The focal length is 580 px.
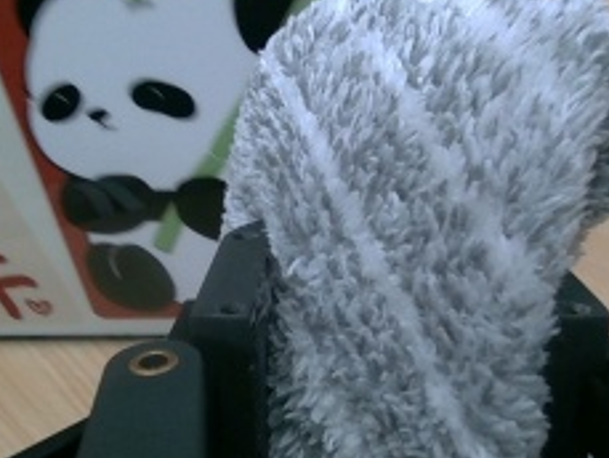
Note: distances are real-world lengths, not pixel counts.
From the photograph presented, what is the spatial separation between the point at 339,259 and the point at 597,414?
0.040 m

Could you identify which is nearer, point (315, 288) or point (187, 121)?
point (315, 288)

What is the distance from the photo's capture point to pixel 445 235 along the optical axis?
0.251ft

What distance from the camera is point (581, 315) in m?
0.072

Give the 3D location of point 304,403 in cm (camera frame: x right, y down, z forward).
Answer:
(0.0, 2.5, 8.2)

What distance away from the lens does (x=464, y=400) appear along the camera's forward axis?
0.074 metres

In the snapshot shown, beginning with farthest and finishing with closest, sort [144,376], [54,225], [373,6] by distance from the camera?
1. [54,225]
2. [373,6]
3. [144,376]

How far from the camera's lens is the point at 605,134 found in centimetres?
7.7

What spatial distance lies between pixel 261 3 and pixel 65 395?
0.211 meters

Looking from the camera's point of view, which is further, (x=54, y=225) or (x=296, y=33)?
(x=54, y=225)

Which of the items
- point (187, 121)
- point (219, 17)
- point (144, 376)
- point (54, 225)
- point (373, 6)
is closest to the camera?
point (144, 376)

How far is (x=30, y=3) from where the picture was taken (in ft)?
0.589

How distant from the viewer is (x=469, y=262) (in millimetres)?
75

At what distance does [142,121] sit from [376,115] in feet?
0.451

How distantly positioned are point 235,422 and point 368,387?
0.018m

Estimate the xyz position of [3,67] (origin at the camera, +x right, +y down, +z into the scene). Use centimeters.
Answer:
(-9.9, -5.3, 19.6)

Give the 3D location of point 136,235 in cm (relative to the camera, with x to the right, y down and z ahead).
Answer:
(-6.8, 0.3, 23.9)

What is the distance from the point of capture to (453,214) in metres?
0.077

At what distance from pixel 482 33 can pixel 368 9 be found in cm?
1.8

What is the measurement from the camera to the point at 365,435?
3.09 inches

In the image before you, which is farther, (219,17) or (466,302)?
(219,17)

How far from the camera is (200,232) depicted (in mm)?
234
